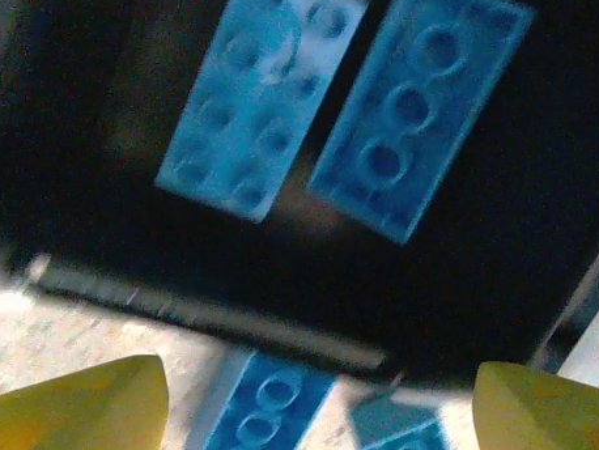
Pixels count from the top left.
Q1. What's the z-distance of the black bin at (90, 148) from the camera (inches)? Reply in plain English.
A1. About 5.8 inches.

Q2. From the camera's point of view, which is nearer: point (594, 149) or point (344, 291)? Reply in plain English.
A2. Point (594, 149) is in front.

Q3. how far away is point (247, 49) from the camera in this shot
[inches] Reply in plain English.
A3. Estimated at 4.8 inches.

